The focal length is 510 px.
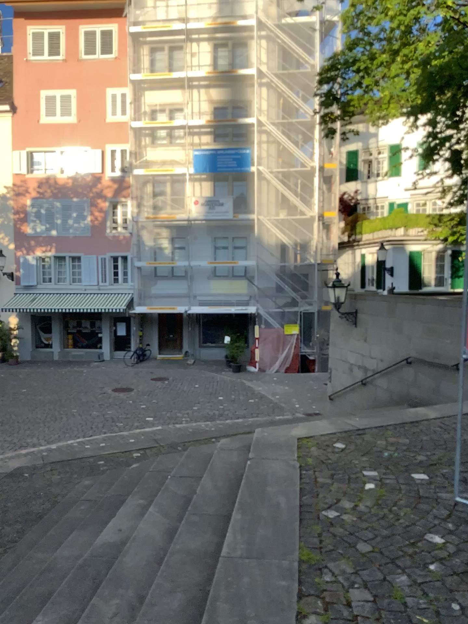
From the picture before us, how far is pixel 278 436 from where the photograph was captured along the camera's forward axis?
424 cm

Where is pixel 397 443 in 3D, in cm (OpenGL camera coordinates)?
(127, -107, -395)

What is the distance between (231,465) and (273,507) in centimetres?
109

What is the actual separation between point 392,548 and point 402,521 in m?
0.29

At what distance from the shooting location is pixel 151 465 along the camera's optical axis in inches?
191

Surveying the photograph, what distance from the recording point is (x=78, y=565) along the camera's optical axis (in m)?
3.12

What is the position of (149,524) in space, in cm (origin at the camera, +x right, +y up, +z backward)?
(-55, -142, -331)

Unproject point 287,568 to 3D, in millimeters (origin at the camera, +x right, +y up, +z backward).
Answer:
(238, -1145, -2219)

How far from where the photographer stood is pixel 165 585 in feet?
7.73

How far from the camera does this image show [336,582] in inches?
85.7

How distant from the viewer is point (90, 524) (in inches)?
152

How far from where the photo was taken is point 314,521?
2699 mm

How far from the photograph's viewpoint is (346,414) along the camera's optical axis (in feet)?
16.0

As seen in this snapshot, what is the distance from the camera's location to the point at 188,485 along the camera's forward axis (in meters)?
3.76
